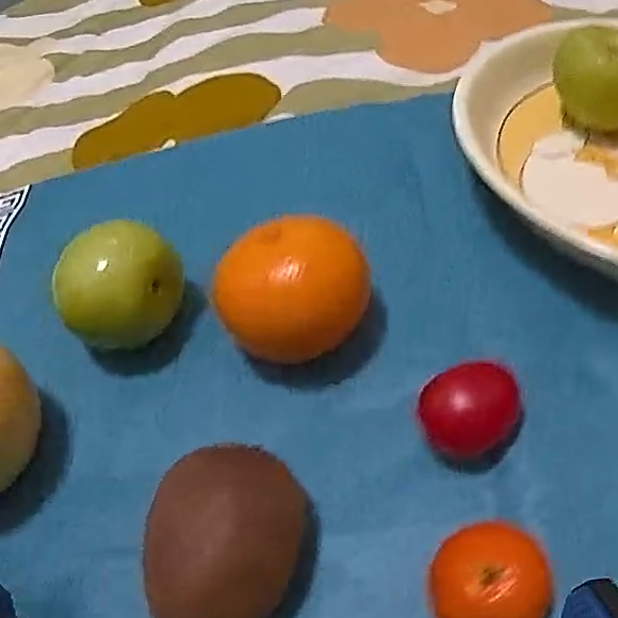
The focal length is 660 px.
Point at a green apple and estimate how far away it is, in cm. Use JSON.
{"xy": [118, 282], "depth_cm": 24.1}
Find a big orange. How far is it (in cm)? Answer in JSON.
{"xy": [290, 292], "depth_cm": 21.9}
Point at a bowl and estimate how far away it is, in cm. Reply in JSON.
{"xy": [508, 70], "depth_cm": 28.8}
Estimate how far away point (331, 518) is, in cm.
21.5
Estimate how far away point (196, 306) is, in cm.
28.1
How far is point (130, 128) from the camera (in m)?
0.715
